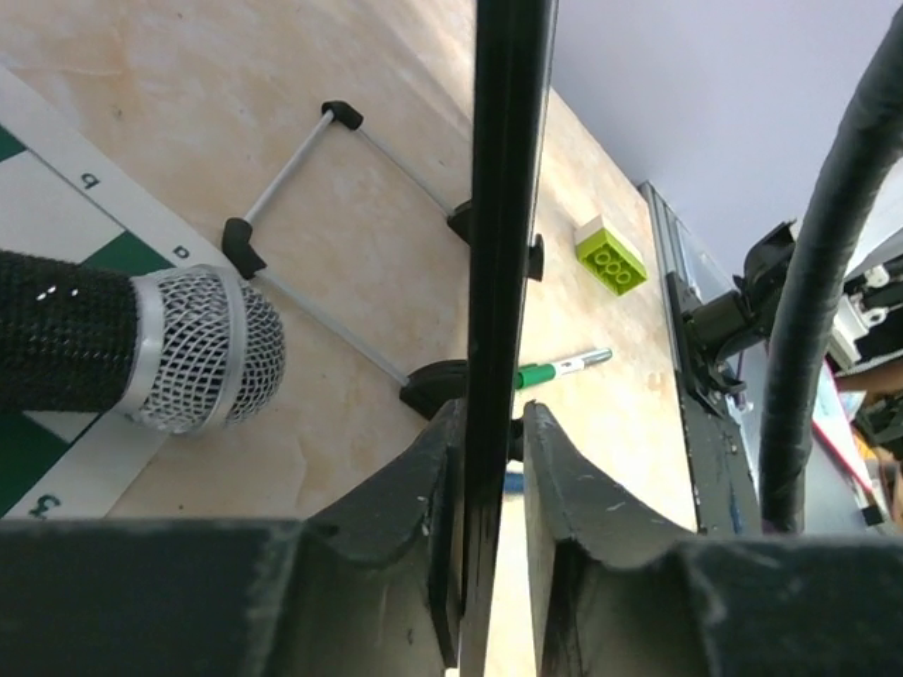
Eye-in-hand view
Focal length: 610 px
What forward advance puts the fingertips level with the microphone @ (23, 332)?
0.008 m in the pointing direction.
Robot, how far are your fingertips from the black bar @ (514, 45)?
About 0.098 m.
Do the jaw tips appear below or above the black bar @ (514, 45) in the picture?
The jaw tips appear below the black bar @ (514, 45) in the picture.
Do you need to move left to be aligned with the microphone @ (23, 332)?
yes
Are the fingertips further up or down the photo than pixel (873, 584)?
In the photo, the fingertips appear further up.
